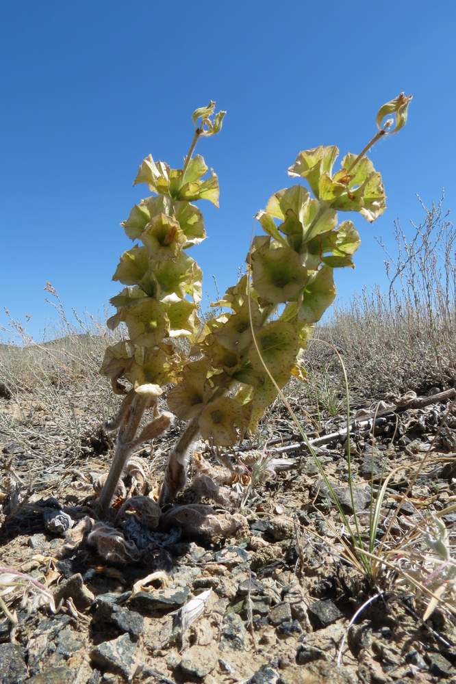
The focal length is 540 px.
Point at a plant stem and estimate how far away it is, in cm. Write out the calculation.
Position in the image: (121, 451)
Edge pixels: (100, 514), (139, 396)
Apparent span = √((139 − 100)² + (514 − 396)²) = 124 px
Physical span ≈ 8.8 cm
Depth = focal length × physical span ÷ apparent span = 540 × 8.8 ÷ 124 = 38.3 cm
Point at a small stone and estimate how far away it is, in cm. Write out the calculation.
Position in the image: (159, 600)
Edge pixels: (129, 604), (188, 594)
Apparent span = √((188 − 129)² + (604 − 594)²) = 60 px
Physical span ≈ 3.6 cm
Depth = focal length × physical span ÷ apparent span = 540 × 3.6 ÷ 60 = 32.4 cm
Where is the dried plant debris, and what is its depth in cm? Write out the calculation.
Position in the image: (204, 521)
Edge pixels: (161, 516), (247, 526)
Apparent span = √((247 − 161)² + (526 − 516)²) = 87 px
Physical span ≈ 6.2 cm
Depth = focal length × physical span ÷ apparent span = 540 × 6.2 ÷ 87 = 38.5 cm
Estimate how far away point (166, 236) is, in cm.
32.5
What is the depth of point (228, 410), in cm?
34.0
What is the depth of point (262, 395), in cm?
33.7
